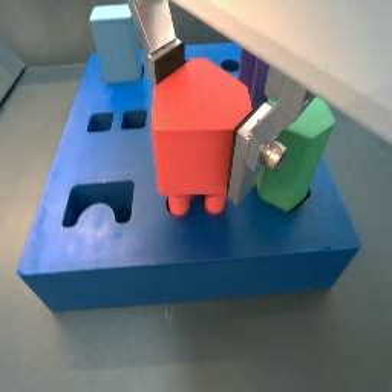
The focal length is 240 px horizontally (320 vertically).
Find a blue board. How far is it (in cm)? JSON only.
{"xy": [183, 260], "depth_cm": 15.6}
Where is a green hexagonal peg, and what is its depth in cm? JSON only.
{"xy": [291, 153], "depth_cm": 14.8}
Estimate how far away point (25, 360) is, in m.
0.174
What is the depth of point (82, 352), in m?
0.176
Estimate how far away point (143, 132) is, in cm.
22.4
